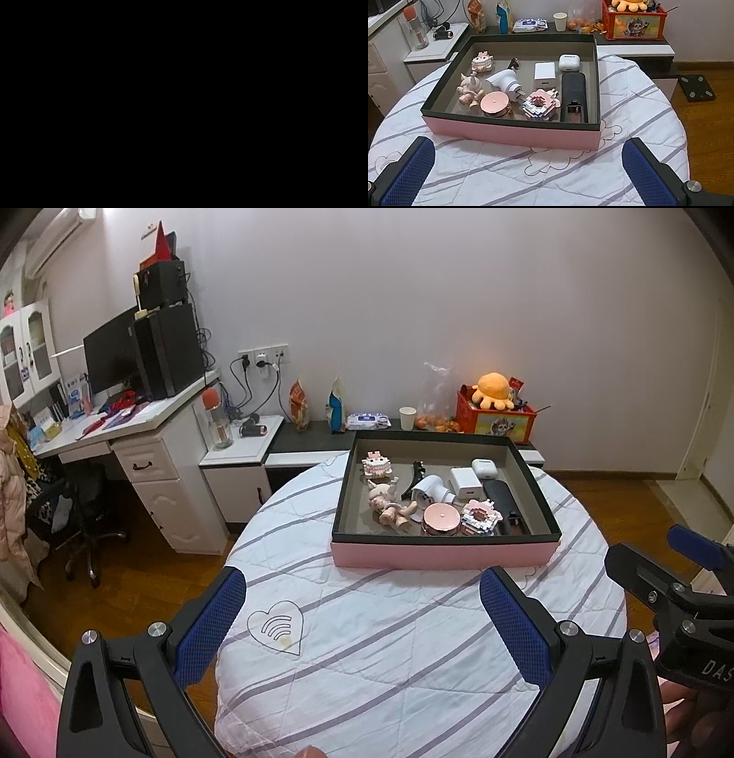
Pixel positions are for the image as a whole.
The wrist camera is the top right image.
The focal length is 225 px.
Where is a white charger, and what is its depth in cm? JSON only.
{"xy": [544, 74], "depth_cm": 41.6}
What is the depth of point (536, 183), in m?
0.280
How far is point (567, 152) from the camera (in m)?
0.311
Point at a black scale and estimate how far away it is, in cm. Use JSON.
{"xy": [697, 87], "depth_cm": 122.9}
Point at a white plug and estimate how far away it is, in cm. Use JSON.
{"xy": [503, 83], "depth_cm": 37.5}
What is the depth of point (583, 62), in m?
0.466
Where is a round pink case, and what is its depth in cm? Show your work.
Position in the image: (496, 104)
Edge pixels: (479, 104), (510, 104)
Size in the image = 510 - 479 = 31 px
Physical size ≈ 4.7 cm
Distance from the camera = focal length · physical size / size in the image = 225 · 4.7 / 31 = 34.1 cm
